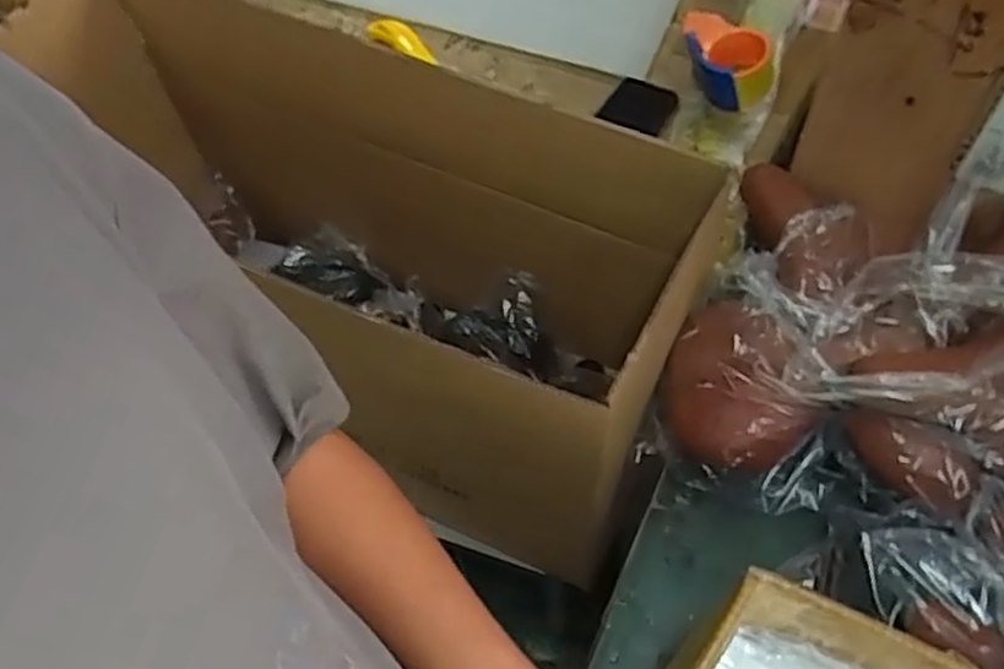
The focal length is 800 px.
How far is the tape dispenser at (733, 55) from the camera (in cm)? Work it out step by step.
Edge pixels: (722, 16), (722, 112)
True size ≈ 11.9 cm
Size in pixels = 112 - 16 = 96 px
Depth = focal length * true size / size in pixels = 800 * 11.9 / 96 = 99.2 cm
